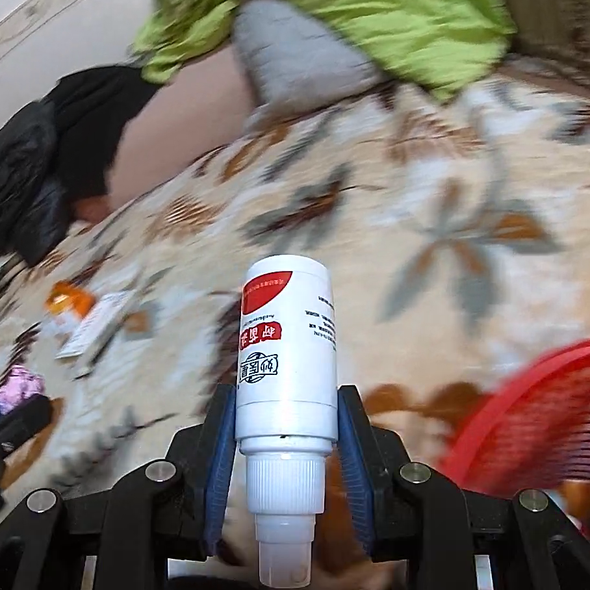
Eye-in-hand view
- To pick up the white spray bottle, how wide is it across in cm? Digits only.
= 3
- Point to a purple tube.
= Not found
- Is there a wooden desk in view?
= No
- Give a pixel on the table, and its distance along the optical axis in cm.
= Not found
